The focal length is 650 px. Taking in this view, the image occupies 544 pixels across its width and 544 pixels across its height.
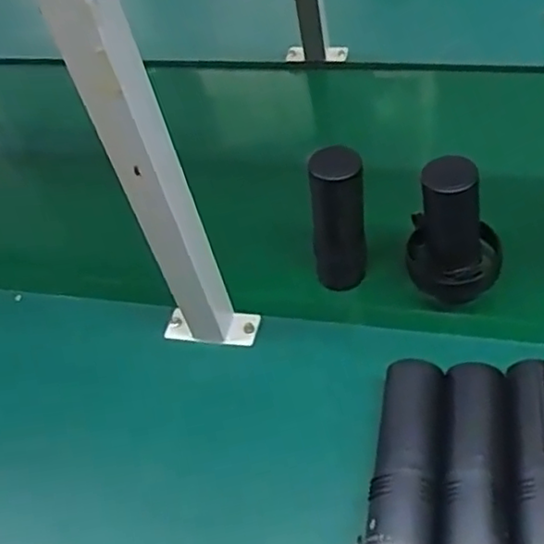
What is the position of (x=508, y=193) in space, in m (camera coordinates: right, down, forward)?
(0.319, -0.105, 0.846)

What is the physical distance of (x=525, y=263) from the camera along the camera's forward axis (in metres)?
0.84

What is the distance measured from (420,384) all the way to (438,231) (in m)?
0.19

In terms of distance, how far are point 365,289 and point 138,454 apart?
29.8 cm

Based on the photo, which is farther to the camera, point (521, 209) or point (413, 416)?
point (521, 209)

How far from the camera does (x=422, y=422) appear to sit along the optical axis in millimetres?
560

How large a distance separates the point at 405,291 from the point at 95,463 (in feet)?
1.21

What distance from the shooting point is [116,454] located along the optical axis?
68.9 cm

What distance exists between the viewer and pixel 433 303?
2.344 feet

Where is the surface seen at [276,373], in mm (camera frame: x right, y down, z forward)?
(6, 104, 691)

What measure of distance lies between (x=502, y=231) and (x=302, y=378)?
375 mm

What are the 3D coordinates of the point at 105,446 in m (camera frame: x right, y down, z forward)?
(-0.166, 0.175, 0.697)

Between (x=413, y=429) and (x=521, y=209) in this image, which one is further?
(x=521, y=209)

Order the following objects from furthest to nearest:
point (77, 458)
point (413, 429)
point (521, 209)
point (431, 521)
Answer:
point (521, 209), point (77, 458), point (413, 429), point (431, 521)

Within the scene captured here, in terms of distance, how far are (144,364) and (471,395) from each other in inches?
13.73

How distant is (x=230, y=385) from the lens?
70.2cm

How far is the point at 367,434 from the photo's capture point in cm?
61.9

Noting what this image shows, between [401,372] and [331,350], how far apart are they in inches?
4.01

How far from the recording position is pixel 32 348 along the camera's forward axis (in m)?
0.76

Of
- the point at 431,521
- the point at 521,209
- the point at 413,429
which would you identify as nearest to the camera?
the point at 431,521

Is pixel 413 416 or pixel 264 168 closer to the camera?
pixel 413 416

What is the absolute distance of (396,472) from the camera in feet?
1.75

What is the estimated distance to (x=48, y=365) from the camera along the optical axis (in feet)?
2.45
